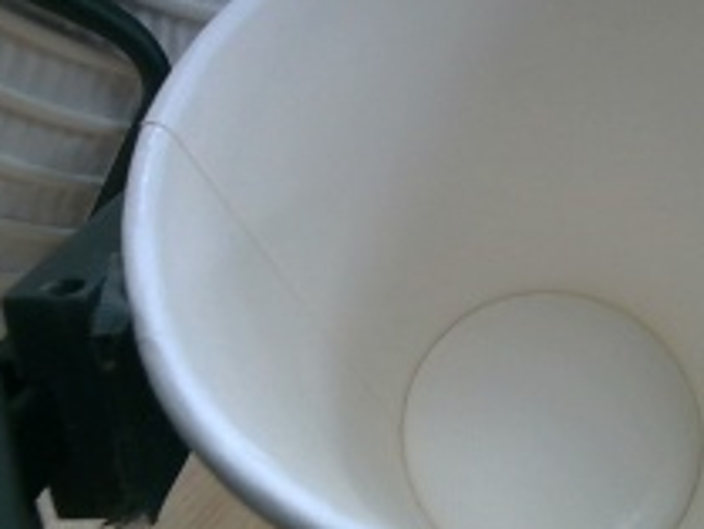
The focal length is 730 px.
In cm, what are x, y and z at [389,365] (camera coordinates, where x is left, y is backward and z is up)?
(-0.7, -13.5, -1.8)

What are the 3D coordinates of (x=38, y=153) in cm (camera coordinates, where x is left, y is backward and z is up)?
(6.1, -15.6, 2.2)

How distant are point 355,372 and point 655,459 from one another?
0.167 feet

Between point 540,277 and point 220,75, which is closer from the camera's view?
point 220,75

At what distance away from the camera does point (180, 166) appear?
79 mm

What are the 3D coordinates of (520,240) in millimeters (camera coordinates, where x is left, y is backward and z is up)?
(-30, -129, 4)

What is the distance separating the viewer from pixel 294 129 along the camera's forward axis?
3.59 inches

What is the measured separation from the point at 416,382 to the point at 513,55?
70mm

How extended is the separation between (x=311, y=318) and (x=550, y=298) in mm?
56

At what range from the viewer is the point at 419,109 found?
100 millimetres

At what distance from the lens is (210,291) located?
8.1 centimetres

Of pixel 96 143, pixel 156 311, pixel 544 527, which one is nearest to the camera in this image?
pixel 156 311

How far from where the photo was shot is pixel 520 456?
0.126 m

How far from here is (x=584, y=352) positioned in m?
0.131

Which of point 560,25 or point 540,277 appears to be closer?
point 560,25

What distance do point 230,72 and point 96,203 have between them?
91 mm

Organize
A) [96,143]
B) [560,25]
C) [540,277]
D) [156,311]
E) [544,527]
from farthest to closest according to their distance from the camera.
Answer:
[96,143] > [540,277] > [544,527] > [560,25] > [156,311]

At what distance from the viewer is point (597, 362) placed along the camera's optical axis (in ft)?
0.424

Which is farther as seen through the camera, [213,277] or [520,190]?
[520,190]

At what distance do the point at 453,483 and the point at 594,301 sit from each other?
0.140 ft

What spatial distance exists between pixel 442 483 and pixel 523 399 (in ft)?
0.068

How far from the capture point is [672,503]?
0.108 m

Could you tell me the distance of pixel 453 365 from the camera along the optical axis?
0.141 metres
